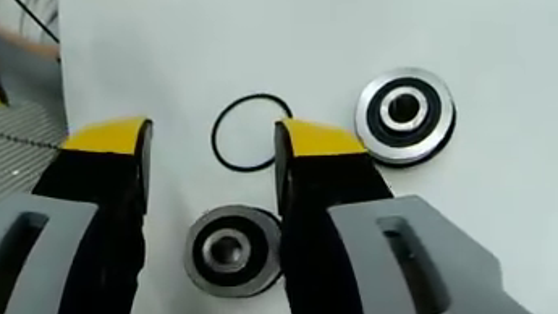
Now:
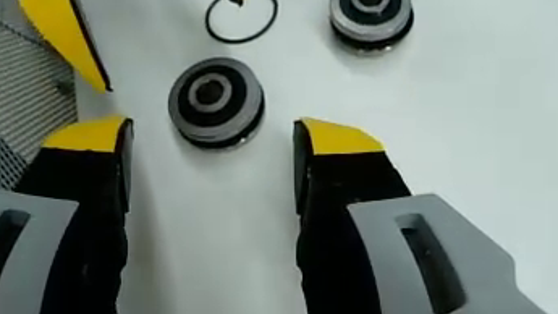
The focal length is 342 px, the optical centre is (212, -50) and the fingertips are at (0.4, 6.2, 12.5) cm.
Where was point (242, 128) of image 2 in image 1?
[266, 287]
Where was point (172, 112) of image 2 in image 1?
[189, 270]
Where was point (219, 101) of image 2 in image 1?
[237, 260]
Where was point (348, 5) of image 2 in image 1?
[378, 123]
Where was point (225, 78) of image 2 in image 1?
[241, 234]
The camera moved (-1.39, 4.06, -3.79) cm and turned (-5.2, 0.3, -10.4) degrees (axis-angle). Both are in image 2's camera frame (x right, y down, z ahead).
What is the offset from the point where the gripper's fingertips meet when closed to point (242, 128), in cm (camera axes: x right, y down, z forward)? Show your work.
Match in image 1: (266, 287)
Lens distortion: too large to triangulate
Depth ~ 12.5 cm
Right of the camera ~ 1.2 cm
Down from the camera ~ 7.2 cm
Offset = (right, down, depth) - fingertips = (1.2, 7.2, 12.5) - (0.4, 6.2, 12.5) = (0.8, 1.0, 0.0) cm
If I closed now, would that point be between the fingertips? maybe
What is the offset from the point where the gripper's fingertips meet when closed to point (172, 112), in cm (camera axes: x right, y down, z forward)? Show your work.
Match in image 1: (189, 270)
Lens distortion: too large to triangulate
Depth ~ 13.6 cm
Right of the camera ~ -1.8 cm
Down from the camera ~ 7.0 cm
Offset = (right, down, depth) - fingertips = (-1.8, 7.0, 13.6) - (0.4, 6.2, 12.5) = (-2.2, 0.8, 1.1) cm
If I closed now, would that point be between the fingertips? maybe
